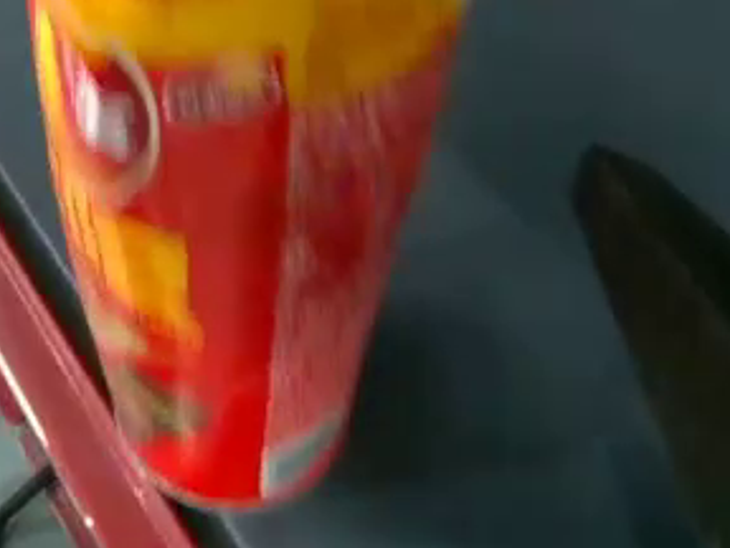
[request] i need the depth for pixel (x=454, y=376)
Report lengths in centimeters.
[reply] 25.5cm
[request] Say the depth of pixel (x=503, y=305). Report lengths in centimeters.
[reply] 27.0cm
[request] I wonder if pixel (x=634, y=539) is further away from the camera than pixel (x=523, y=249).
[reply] no
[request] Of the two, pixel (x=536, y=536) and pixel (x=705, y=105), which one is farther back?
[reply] pixel (x=705, y=105)
